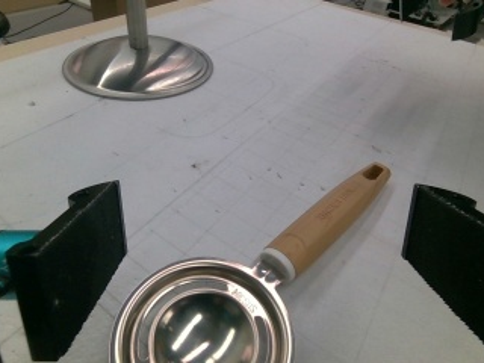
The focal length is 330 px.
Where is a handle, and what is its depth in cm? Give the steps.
Position in the image: (310, 235)
Opposite edges: (315, 204), (341, 231)
Span in the image = √((341 - 315)² + (231 - 204)²) = 37 px
Real span ≈ 2.0 cm
Depth = focal length · real span / span in the image = 330 · 2.0 / 37 = 17.8 cm
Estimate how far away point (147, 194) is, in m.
0.20
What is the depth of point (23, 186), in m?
0.20
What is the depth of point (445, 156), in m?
0.26
